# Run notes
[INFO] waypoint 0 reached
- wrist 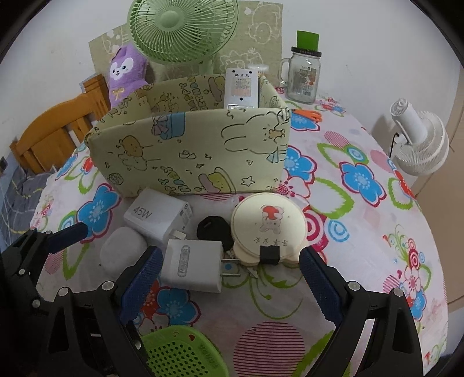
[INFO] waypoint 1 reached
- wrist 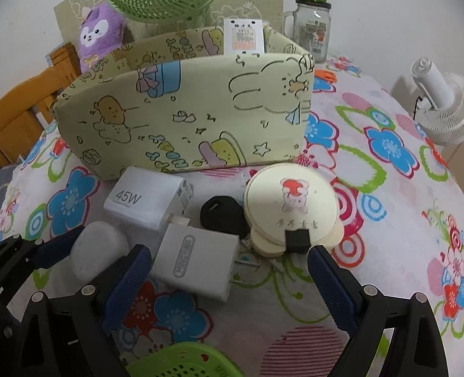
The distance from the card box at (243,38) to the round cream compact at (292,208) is 18 cm.
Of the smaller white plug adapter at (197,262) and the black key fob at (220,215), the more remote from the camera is the black key fob.
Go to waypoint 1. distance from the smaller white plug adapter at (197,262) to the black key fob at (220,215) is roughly 5 cm
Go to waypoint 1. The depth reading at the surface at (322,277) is 9 cm.
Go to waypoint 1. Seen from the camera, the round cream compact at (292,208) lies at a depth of 14 cm.
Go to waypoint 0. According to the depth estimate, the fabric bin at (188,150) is 14 cm from the camera.
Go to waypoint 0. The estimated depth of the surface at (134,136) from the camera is 13 cm.
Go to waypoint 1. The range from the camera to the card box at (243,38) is 17 cm.
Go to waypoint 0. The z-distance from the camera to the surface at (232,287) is 14 cm.
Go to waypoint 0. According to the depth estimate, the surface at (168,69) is 40 cm from the camera.
